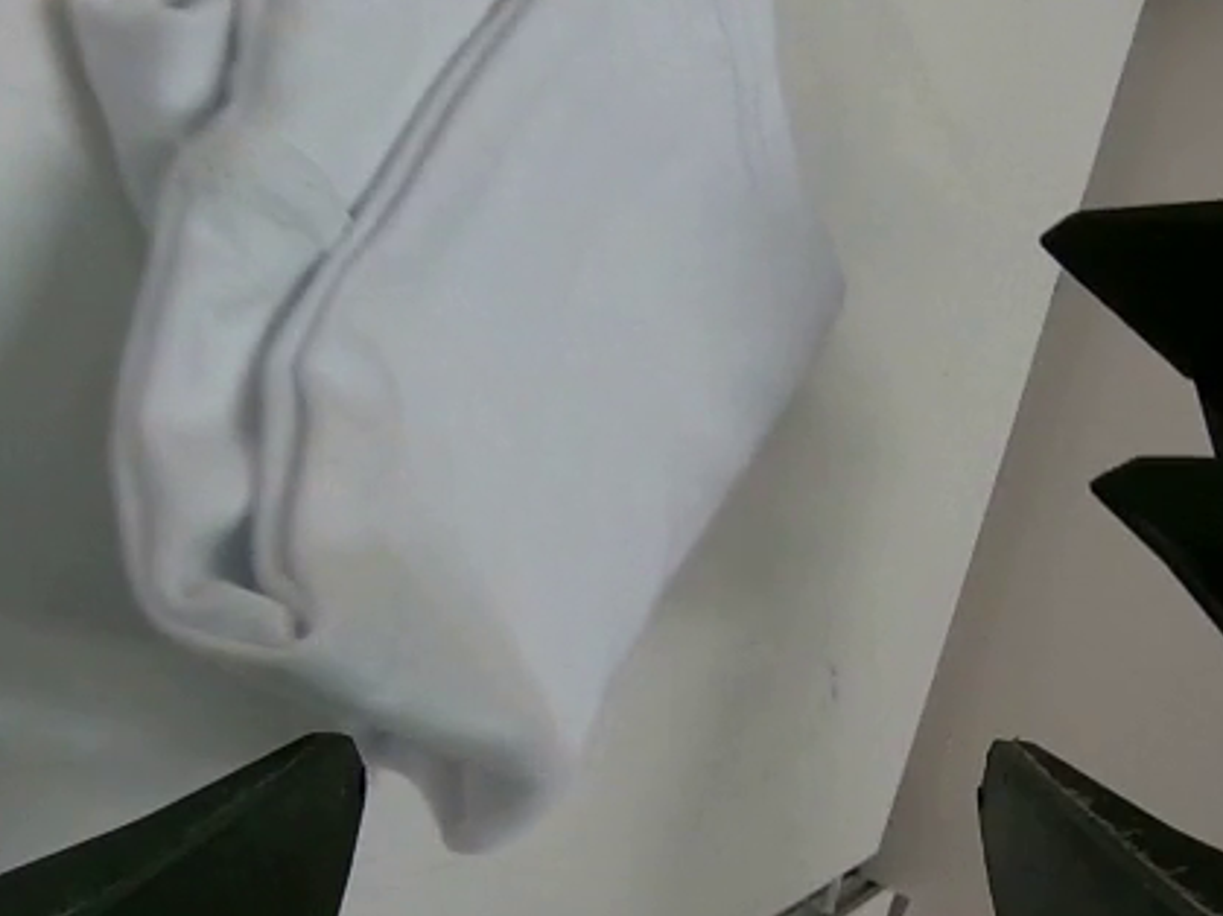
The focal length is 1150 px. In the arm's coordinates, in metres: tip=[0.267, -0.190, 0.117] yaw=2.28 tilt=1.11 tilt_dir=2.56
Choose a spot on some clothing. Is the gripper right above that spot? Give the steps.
Clothing: pixel (465, 301)
Going straight down, the gripper lands at: (322, 637)
Error right in the picture ≈ 0.063 m
Error up in the picture ≈ 0.029 m
Picture right, in the arm's axes = (cos(yaw), sin(yaw)) = (cos(2.28), sin(2.28)) = (-0.651, 0.759)
Picture up, in the arm's axes = (-sin(yaw), cos(yaw)) = (-0.759, -0.651)
Move = error right * picture right + error up * picture up = 0.063 * (-0.651, 0.759) + 0.029 * (-0.759, -0.651) = (-0.063, 0.029) m
Target = tip + move = (0.267, -0.190) + (-0.063, 0.029) = (0.204, -0.161) m
Distance to move = sqrt((-0.063)^2 + 0.029^2) = 0.069 m
Lined up (within 0.02 m)? 0.069 >= 0.02, so no
